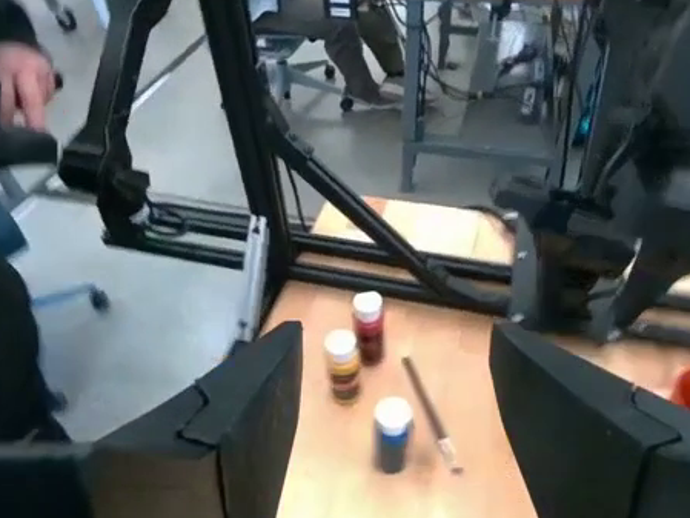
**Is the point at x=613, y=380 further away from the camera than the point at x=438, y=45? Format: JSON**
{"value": false}

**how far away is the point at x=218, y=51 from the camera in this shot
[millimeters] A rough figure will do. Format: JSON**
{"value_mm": 462}

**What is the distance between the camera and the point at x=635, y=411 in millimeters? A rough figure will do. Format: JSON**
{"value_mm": 66}

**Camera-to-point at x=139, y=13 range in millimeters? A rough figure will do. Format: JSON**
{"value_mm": 601}

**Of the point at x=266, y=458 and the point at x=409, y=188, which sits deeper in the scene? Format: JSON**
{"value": "point at x=409, y=188"}

